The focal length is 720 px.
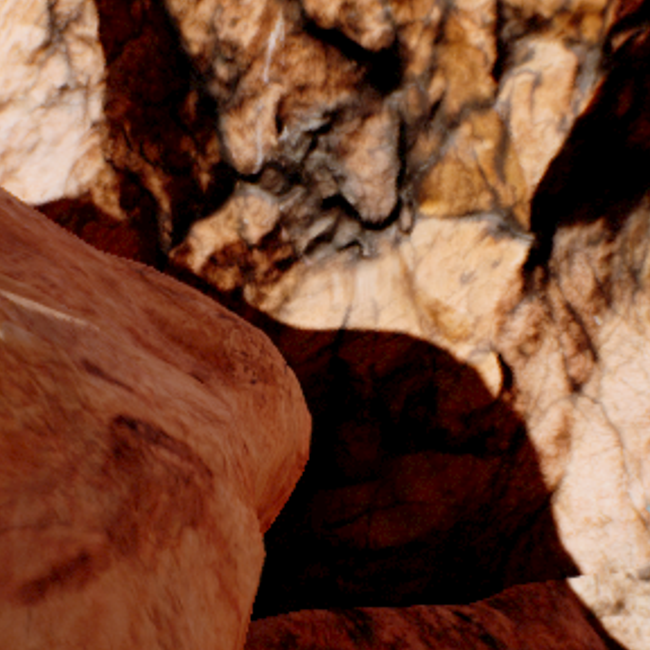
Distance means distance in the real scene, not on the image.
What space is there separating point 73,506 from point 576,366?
1432 cm

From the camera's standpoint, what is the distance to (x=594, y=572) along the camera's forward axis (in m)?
12.9

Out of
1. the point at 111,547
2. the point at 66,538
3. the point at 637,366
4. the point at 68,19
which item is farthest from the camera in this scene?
the point at 68,19

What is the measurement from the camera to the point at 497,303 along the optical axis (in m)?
15.2

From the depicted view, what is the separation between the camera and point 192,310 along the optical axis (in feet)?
26.5

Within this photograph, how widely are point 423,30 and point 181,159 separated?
5.97m

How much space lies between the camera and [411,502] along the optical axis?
13.6 m

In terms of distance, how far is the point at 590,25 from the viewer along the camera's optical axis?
46.0 feet

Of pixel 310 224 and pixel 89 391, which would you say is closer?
pixel 89 391

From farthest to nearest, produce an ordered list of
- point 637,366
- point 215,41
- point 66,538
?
point 215,41
point 637,366
point 66,538

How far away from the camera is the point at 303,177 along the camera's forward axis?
1825 centimetres

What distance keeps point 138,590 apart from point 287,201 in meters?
16.3

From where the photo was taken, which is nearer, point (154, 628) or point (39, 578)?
point (39, 578)

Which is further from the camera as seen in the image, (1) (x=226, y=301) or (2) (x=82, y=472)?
(1) (x=226, y=301)

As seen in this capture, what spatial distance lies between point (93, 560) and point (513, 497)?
40.4ft

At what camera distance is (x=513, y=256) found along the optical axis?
1571 centimetres

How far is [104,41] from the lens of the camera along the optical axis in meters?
16.5

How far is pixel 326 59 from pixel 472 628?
1230 cm

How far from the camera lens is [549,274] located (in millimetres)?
15597

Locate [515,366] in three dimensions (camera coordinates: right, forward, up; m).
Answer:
(3.75, 14.61, -0.93)

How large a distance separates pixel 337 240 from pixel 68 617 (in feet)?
54.3

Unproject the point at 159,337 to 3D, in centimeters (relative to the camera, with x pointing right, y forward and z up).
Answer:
(-150, 645, -15)

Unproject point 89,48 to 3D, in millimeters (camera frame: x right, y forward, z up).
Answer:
(-5074, 16285, 5718)
